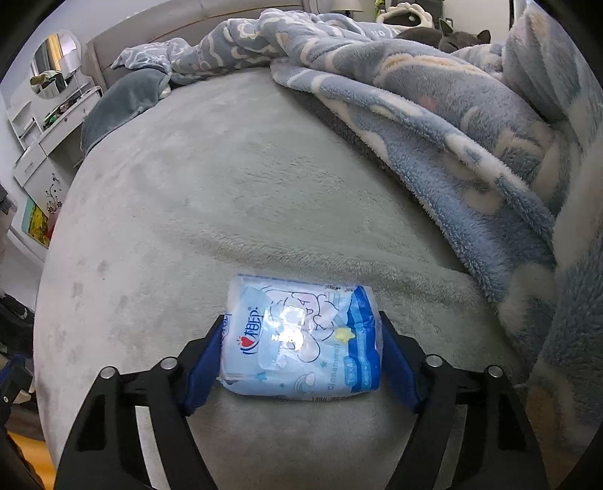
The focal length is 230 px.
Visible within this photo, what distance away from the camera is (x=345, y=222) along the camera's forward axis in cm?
14.6

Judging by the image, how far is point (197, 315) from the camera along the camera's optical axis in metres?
0.120

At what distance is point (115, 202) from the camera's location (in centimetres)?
20.8

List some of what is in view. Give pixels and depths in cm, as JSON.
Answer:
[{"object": "light blue tissue pack", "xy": [302, 336], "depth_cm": 9.3}, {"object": "rumpled blue blanket", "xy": [452, 124], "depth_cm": 11.5}, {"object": "bed cover", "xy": [207, 189], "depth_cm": 18.5}]

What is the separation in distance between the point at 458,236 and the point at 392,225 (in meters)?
0.044

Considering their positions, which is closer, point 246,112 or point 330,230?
point 330,230

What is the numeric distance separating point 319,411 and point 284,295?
5.7 cm

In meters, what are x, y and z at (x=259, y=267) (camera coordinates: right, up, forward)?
(-0.024, -0.008, 0.133)

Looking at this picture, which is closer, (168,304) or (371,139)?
(168,304)

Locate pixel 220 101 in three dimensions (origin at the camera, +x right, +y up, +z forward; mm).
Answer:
(-153, 290, 350)

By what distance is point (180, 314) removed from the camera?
12.1 centimetres

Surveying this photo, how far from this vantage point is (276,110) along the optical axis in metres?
0.272

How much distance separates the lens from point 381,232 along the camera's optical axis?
0.451 feet

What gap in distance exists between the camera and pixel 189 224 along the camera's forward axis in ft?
0.532

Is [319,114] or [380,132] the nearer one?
[380,132]

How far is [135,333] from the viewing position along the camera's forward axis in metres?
0.116

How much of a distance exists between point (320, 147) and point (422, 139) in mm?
100

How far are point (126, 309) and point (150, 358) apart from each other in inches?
1.79
